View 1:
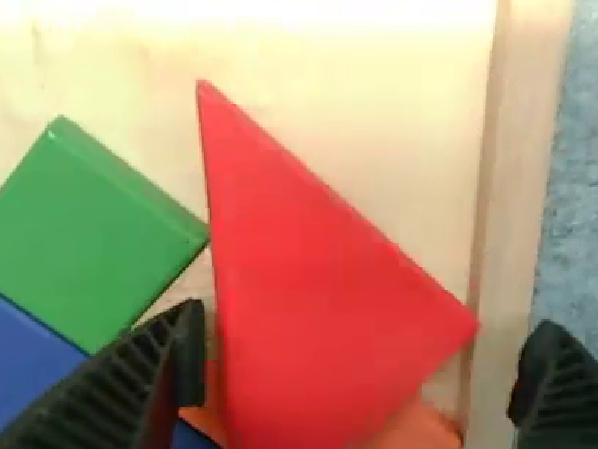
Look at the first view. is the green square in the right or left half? left
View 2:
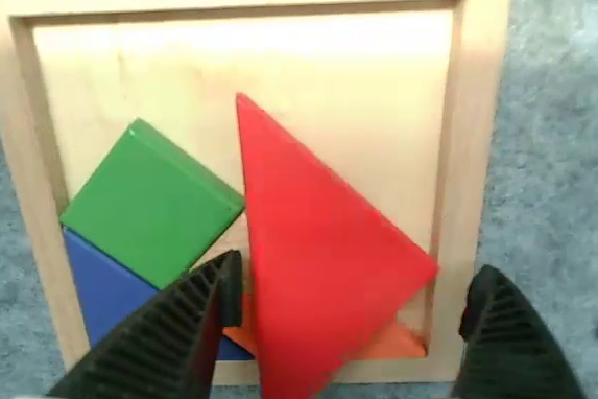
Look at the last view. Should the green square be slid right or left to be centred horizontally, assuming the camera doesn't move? right
